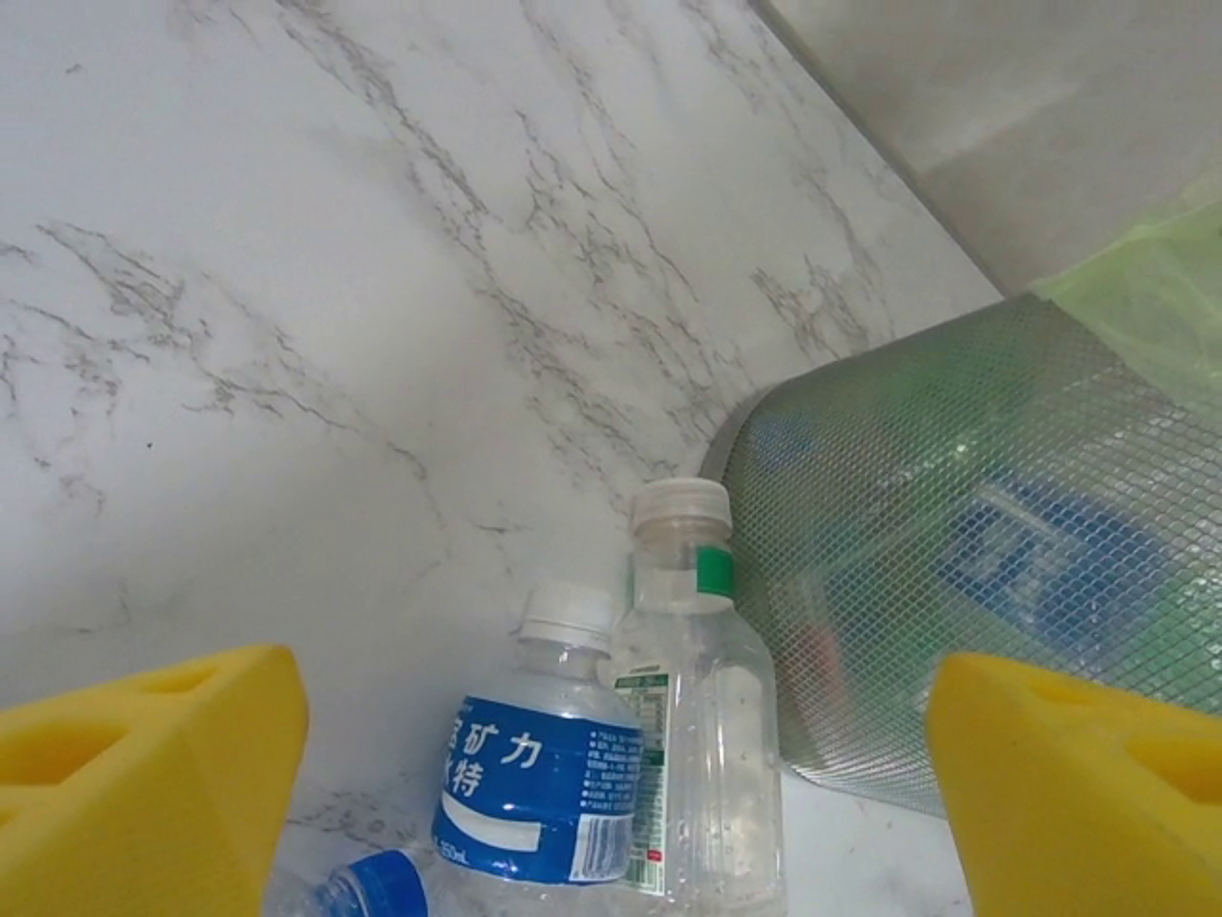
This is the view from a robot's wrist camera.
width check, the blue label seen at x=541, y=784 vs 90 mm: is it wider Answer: No.
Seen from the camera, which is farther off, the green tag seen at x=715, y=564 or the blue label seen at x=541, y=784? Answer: Between the green tag seen at x=715, y=564 and the blue label seen at x=541, y=784, the one lying at greater depth is the green tag.
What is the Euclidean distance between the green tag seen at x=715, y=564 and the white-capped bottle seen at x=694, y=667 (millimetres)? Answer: The distance separating the green tag seen at x=715, y=564 and the white-capped bottle seen at x=694, y=667 is roughly 42 mm.
